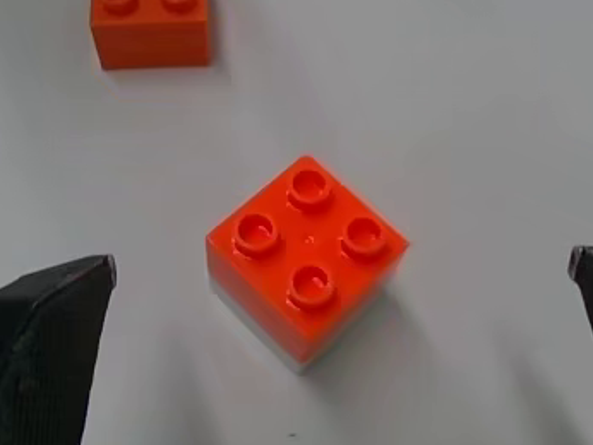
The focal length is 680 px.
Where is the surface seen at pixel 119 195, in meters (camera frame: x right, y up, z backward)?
(-0.045, 0.007, -0.169)

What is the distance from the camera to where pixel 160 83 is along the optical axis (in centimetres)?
18.7

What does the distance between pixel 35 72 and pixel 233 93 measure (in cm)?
5.5

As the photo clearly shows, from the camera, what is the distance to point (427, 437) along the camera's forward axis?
148mm

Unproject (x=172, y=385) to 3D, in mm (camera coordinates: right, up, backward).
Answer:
(-27, -36, -148)

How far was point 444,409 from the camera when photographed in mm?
151

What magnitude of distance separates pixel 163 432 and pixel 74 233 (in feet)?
0.17

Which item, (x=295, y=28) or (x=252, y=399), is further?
(x=295, y=28)

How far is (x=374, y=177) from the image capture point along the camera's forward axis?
0.18 m

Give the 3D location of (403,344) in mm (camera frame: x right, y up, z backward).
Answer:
(25, -28, -158)

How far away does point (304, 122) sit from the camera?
0.18 m

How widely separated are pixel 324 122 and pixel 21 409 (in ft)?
0.43

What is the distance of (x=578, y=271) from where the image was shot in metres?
0.10

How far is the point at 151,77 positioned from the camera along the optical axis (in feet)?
0.61

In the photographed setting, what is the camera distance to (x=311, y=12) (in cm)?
20.3

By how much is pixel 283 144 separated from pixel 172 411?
7.5cm

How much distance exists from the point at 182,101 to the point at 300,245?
68 mm

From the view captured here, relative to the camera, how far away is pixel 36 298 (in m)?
0.08
